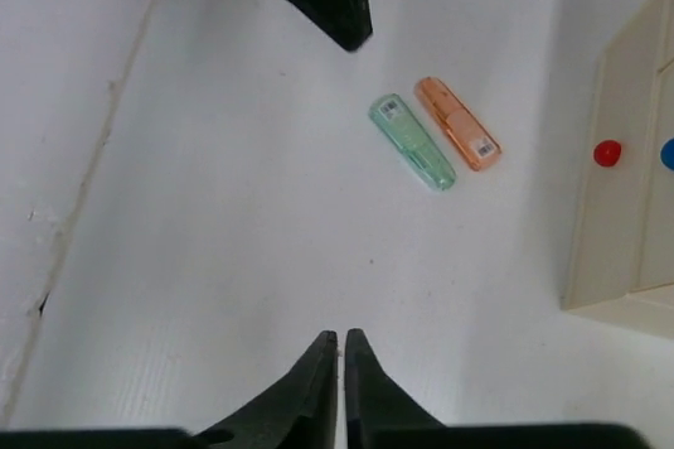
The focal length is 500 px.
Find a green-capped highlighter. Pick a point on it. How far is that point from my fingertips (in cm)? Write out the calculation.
Where the fingertips would meet: pixel (342, 343), depth ≈ 14.9 cm
Green-capped highlighter: pixel (392, 116), depth ≈ 37.4 cm
Forward = object depth - fingertip depth = 37.4 - 14.9 = 22.5 cm
Right of the fingertips ≈ 2.9 cm
Down from the fingertips ≈ -14.1 cm
Total distance = √(forward² + right² + down²) = √(22.5² + 2.9² + (-14.1)²) = 26.7 cm
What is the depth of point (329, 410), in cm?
8.9
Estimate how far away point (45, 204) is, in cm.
35.1
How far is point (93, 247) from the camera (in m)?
0.351
